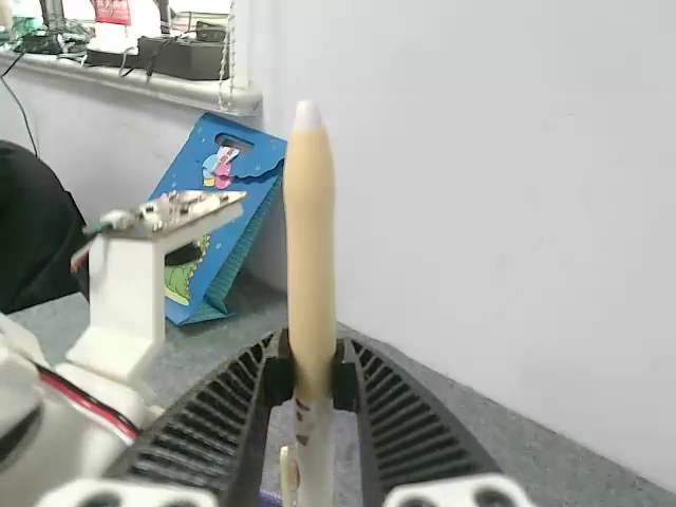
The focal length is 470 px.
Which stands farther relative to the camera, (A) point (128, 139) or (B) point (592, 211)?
(A) point (128, 139)

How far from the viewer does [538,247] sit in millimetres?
499

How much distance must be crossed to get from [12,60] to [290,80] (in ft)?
3.074

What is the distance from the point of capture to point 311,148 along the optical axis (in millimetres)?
100

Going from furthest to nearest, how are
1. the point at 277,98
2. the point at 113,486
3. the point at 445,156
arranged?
1. the point at 277,98
2. the point at 445,156
3. the point at 113,486

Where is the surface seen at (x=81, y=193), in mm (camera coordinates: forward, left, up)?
(1118, 620, 141)

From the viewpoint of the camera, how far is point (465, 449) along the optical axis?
0.083 metres

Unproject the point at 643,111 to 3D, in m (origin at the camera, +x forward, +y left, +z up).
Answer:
(0.401, -0.249, 0.120)

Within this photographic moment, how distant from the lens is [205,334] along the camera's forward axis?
662 millimetres

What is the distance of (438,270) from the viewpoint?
0.587m

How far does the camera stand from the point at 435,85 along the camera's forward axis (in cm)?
50.8

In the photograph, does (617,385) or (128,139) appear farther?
(128,139)

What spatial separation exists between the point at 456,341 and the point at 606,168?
270 millimetres

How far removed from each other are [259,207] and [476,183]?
316 millimetres

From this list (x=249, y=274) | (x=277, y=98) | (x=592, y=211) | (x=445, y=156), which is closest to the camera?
(x=592, y=211)

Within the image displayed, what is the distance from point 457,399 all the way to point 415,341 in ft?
0.313

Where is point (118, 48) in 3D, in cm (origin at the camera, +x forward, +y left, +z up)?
(90.1, 43.1, 38.9)

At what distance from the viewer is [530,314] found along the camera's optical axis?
52.8 centimetres

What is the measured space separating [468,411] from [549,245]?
0.219m

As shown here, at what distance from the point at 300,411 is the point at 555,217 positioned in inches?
16.64

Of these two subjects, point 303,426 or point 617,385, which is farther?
point 617,385

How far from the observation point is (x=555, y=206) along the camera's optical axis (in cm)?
47.5

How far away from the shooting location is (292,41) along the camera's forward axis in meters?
0.607
